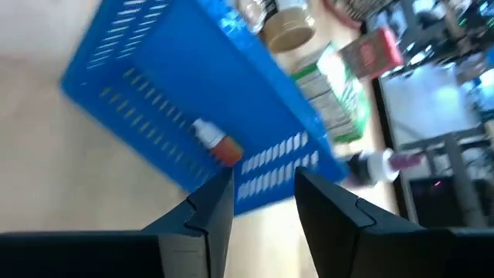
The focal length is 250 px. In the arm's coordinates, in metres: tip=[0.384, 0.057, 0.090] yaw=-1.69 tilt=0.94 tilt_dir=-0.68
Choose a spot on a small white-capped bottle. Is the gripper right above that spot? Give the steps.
Small white-capped bottle: at (216, 144)
Going straight down, the gripper lands at: (176, 205)
Gap right in the picture ~ 0.023 m
Gap up in the picture ~ 0.049 m
Picture right, in the arm's axes = (cos(yaw), sin(yaw)) = (cos(-1.69), sin(-1.69)) = (-0.119, -0.993)
Picture up, in the arm's axes = (-sin(yaw), cos(yaw)) = (0.993, -0.119)
Move = gap right * picture right + gap up * picture up = 0.023 * (-0.119, -0.993) + 0.049 * (0.993, -0.119) = (0.046, -0.029) m
Target = tip + move = (0.384, 0.057) + (0.046, -0.029) = (0.430, 0.028) m
Length of the move = sqrt(0.046**2 + (-0.029)**2) = 0.054 m
Lined up (within 0.02 m)? 0.054 >= 0.02, so no
